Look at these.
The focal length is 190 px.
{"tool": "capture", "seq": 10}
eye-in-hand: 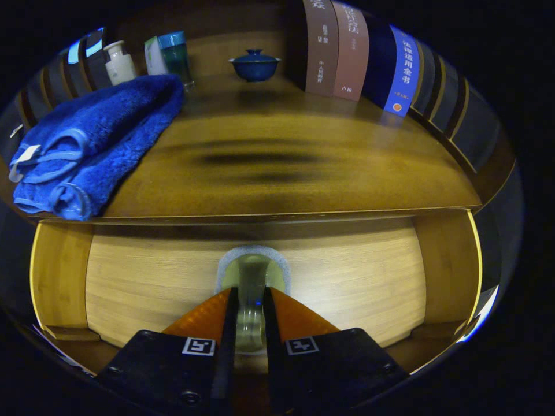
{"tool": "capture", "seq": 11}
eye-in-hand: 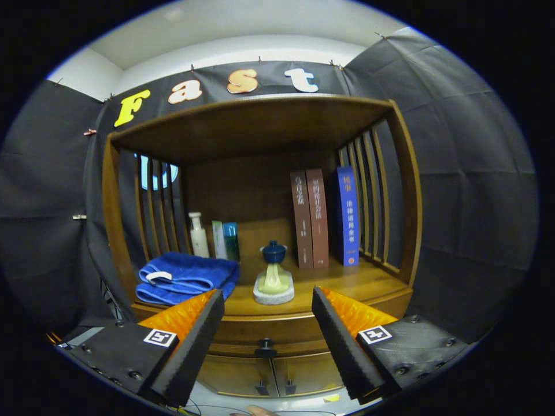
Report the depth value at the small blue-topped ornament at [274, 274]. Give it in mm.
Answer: about 310 millimetres
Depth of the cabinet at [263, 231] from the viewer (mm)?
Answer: about 596 millimetres
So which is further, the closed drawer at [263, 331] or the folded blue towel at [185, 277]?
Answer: the folded blue towel
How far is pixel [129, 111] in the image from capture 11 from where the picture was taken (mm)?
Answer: about 909 millimetres
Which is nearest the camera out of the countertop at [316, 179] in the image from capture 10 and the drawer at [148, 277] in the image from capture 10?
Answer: the countertop
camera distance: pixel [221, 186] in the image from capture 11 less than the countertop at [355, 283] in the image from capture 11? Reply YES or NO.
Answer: NO
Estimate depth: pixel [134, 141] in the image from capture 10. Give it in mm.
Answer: about 99 millimetres
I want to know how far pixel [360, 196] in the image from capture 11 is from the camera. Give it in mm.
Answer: about 469 millimetres
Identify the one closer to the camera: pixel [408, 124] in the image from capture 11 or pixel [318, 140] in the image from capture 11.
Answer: pixel [318, 140] in the image from capture 11
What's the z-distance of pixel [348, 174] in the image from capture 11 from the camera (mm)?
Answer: about 415 millimetres
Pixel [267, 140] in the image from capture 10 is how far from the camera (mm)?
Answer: about 126 millimetres
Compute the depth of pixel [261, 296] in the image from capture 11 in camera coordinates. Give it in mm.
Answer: about 284 millimetres
